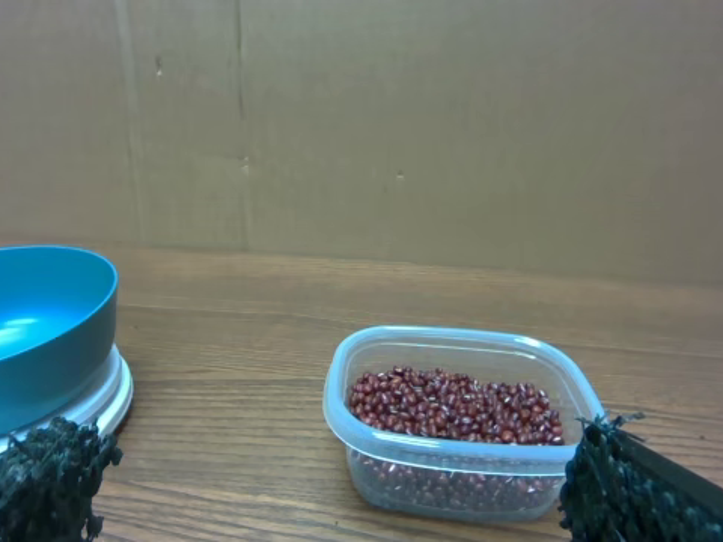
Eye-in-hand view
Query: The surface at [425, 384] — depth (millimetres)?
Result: 334 millimetres
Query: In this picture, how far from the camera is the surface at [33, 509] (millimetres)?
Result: 74 millimetres
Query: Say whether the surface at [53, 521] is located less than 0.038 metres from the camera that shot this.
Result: no
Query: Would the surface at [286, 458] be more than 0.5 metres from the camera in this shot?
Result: no
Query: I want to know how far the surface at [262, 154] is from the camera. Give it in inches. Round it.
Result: 23 inches
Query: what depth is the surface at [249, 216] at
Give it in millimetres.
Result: 625 millimetres
